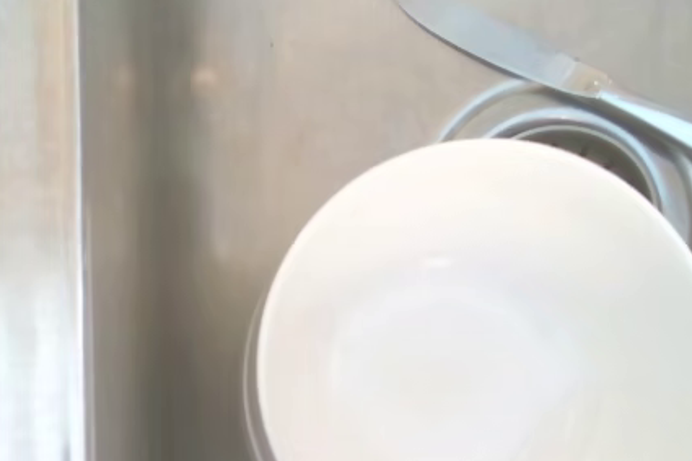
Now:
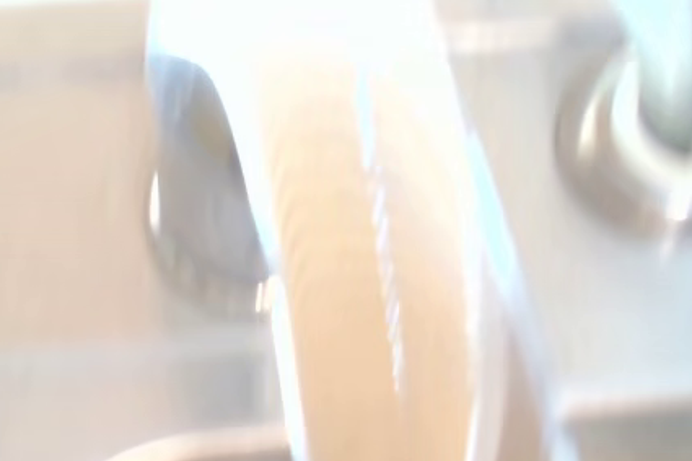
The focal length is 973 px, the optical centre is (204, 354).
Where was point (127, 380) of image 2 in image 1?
out of view
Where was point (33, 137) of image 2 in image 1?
out of view
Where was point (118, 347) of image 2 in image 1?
out of view
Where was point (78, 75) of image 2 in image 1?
out of view
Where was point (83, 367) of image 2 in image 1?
out of view
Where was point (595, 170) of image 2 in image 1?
out of view
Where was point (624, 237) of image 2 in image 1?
out of view
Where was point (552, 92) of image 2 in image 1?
out of view
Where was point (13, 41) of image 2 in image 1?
out of view
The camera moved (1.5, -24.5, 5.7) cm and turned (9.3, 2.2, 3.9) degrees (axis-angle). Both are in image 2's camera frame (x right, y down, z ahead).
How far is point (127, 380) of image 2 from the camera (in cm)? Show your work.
Match in image 1: out of view, so can't triangulate
Depth ≈ 35.3 cm
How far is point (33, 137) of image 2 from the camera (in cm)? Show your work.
Match in image 1: out of view, so can't triangulate
Depth ≈ 36.3 cm
